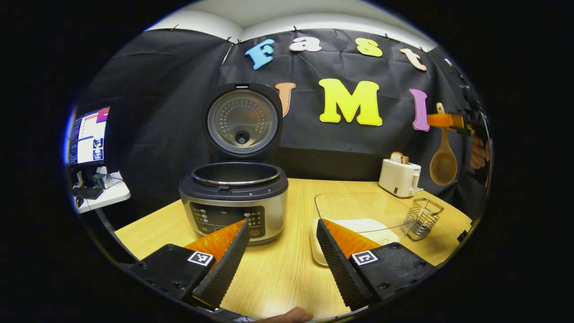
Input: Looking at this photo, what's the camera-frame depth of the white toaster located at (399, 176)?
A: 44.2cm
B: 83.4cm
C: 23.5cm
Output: A
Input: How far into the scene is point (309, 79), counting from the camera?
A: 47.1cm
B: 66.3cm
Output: B
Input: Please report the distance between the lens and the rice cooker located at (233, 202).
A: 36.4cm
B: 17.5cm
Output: B
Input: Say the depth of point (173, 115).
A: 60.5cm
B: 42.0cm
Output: A
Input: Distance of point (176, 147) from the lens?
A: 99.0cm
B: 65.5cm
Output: B
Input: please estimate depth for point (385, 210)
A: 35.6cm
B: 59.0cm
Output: A
